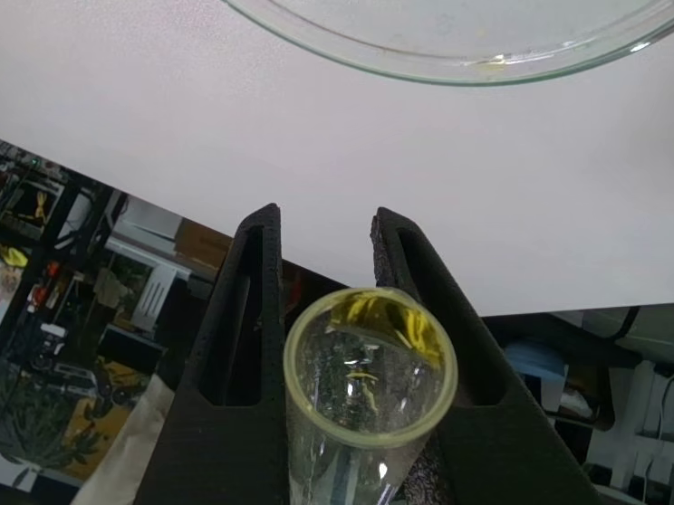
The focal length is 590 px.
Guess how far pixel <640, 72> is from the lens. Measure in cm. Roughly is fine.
15 centimeters.
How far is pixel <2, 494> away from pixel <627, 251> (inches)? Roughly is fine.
132 inches.
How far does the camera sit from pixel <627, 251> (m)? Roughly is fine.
0.25 meters.
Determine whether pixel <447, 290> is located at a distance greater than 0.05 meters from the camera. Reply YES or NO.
YES.
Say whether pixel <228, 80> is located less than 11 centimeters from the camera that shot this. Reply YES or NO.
NO.
